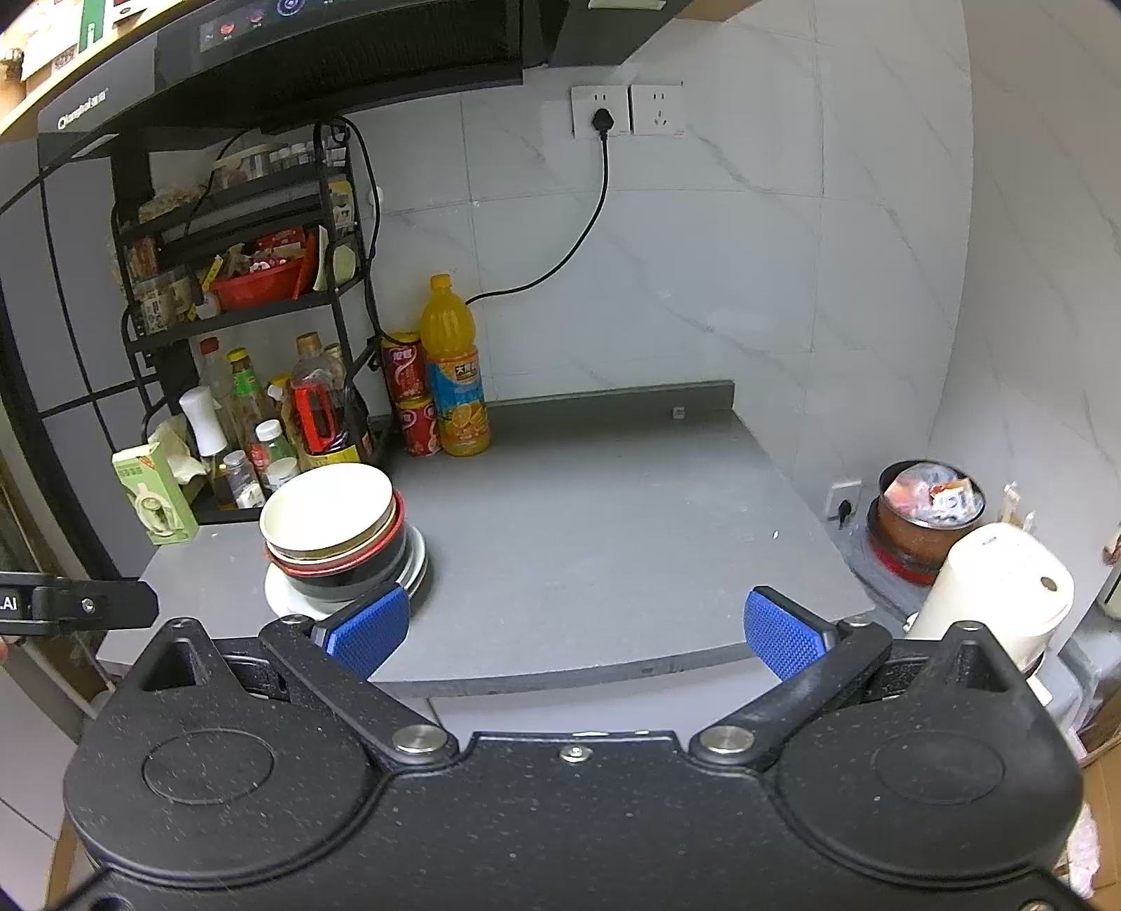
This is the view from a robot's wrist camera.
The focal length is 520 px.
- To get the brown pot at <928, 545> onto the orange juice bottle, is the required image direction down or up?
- Up.
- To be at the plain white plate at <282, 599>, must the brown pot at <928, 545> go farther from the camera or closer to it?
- Closer.
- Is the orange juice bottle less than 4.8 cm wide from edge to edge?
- No.
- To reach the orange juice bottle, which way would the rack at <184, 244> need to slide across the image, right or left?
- Right.
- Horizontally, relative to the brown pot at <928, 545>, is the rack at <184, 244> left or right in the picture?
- Left.
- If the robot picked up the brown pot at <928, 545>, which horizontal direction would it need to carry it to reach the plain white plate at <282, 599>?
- Left.
